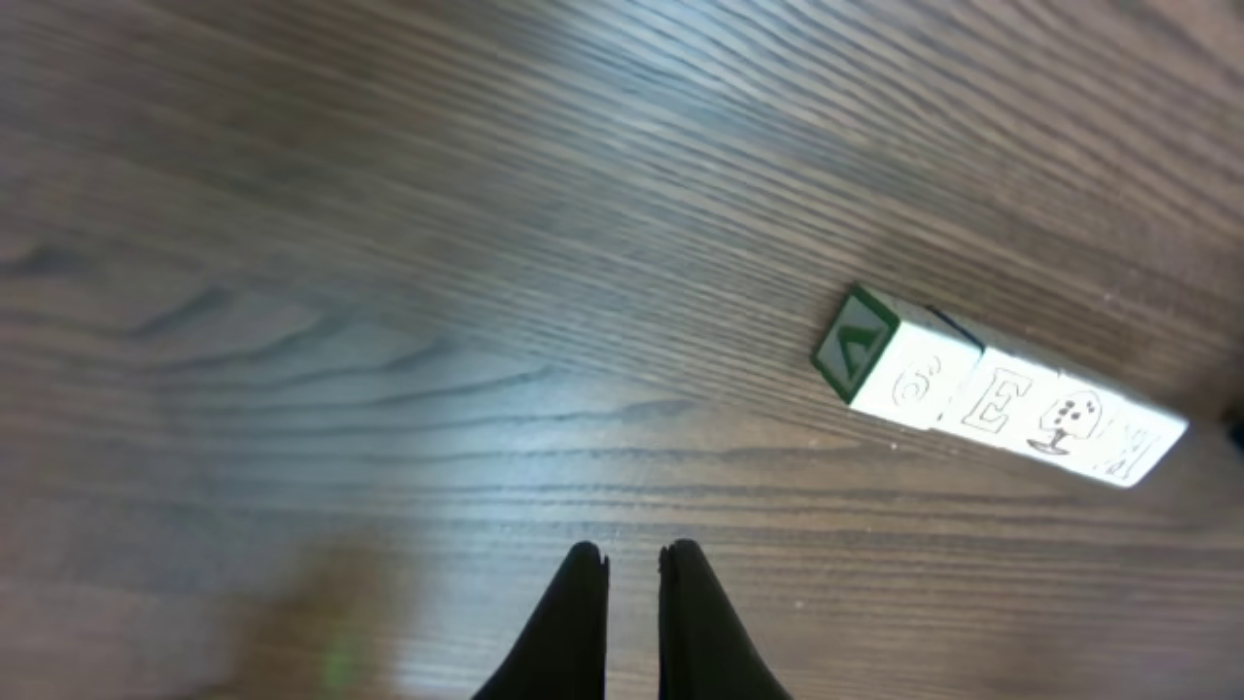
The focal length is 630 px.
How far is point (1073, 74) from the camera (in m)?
0.17
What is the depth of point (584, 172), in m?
0.17
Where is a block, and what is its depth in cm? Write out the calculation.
Pixel: (897, 358)
Edges: (830, 326), (952, 394)
Size in the image = √((952 - 830)² + (394 - 326)²) = 140 px
Actual size ≈ 4.0 cm
Depth = focal length × actual size / size in the image = 630 × 4.0 / 140 = 18.0 cm
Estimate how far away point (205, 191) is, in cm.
15.7
